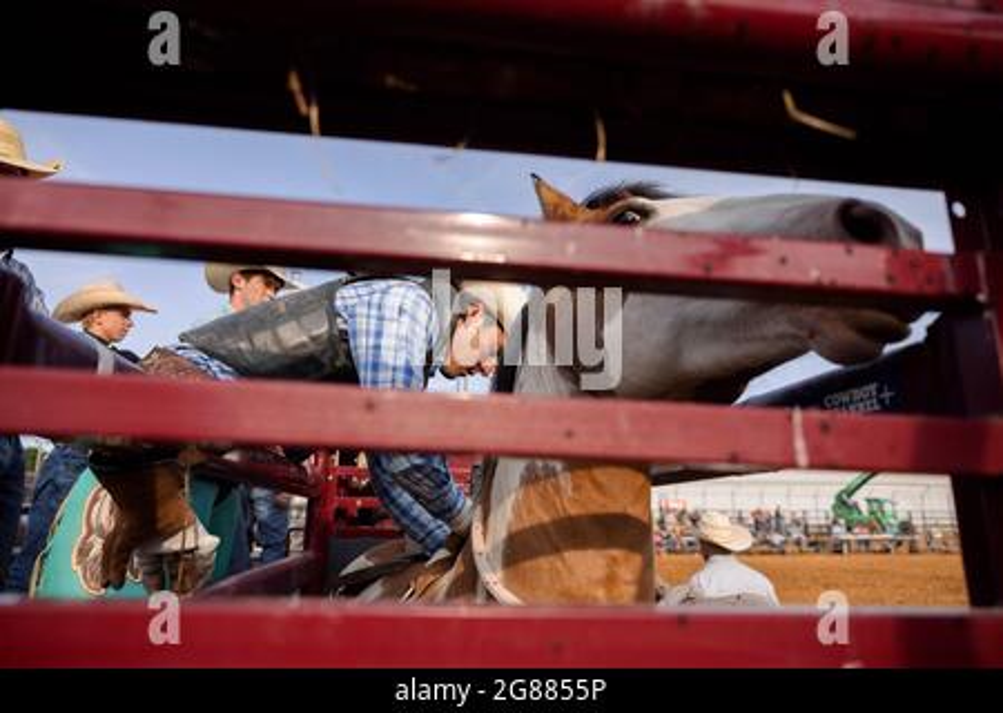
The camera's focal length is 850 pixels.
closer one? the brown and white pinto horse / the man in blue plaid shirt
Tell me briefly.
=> I'd say the brown and white pinto horse.
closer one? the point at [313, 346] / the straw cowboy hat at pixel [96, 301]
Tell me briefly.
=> I'd say the point at [313, 346].
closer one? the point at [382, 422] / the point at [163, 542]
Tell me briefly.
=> I'd say the point at [382, 422].
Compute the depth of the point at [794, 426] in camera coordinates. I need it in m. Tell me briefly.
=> About 1.03 meters.
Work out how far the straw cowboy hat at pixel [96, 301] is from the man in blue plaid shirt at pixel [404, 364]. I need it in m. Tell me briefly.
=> They're about 1.71 meters apart.
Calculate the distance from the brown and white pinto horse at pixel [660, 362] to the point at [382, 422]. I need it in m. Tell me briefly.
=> Estimated: 0.62 meters.
